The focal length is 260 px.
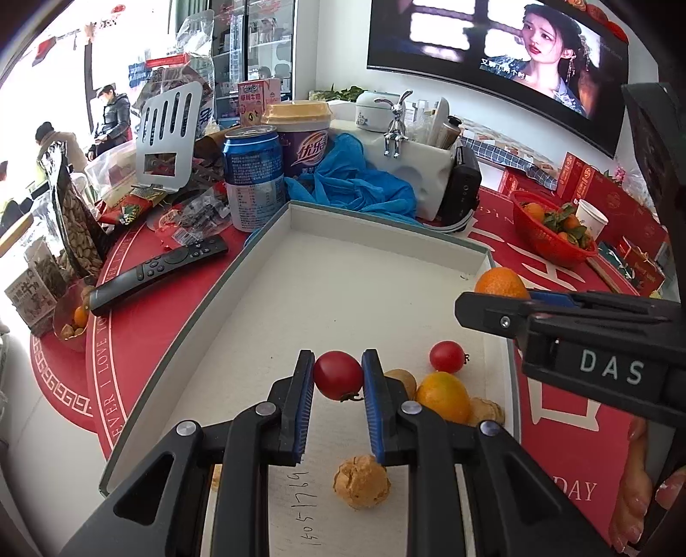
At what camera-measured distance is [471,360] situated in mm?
175

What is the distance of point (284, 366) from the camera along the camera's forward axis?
0.544 ft

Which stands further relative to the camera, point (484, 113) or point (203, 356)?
point (484, 113)

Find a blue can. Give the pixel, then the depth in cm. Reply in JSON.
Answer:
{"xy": [254, 180], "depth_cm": 22.7}

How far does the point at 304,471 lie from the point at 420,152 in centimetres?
31.0

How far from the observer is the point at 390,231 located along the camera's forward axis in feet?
0.797

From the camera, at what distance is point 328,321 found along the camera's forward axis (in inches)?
7.64

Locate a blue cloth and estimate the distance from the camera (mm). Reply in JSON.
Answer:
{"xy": [360, 180], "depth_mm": 269}

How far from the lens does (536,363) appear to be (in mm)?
56

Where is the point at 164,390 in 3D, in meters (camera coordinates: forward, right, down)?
(0.125, -0.102, 0.058)

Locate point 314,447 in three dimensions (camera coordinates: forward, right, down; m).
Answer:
(0.130, -0.012, 0.087)

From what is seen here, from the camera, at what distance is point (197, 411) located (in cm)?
13.7

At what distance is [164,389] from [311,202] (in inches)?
8.38

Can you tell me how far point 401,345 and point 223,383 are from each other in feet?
0.410

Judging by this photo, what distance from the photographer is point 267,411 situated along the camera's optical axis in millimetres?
74

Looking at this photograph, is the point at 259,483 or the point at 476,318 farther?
the point at 476,318

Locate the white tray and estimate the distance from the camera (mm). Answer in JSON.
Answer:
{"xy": [343, 274], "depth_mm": 230}

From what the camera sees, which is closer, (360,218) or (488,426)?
(488,426)

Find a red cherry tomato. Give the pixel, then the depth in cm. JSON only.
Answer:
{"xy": [338, 374], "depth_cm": 10.6}

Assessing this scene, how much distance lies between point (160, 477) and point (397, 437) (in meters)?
0.070

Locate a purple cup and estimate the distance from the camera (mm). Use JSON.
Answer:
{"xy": [305, 146], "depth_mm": 251}

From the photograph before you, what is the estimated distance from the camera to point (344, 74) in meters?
1.450

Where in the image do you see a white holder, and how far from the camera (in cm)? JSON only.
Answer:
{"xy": [422, 172], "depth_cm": 26.9}
